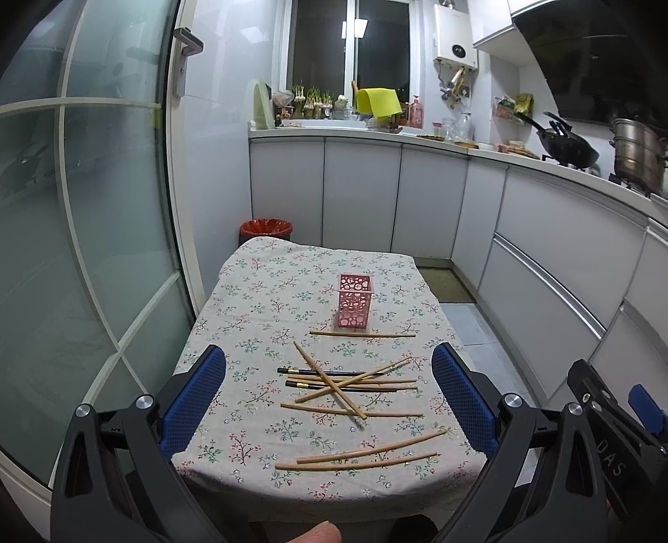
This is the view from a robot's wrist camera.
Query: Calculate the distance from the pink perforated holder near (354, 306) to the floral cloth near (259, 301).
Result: roughly 0.25 m
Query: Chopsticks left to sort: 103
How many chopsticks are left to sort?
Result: There are 103 chopsticks left to sort.
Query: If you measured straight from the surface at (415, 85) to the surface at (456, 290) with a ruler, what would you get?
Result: roughly 1.55 m
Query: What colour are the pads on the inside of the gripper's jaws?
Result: Dark blue
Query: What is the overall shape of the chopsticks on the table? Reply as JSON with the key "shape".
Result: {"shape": "long, thin and straight"}
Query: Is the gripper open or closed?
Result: The gripper is open.
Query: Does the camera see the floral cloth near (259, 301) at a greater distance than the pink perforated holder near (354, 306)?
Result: yes
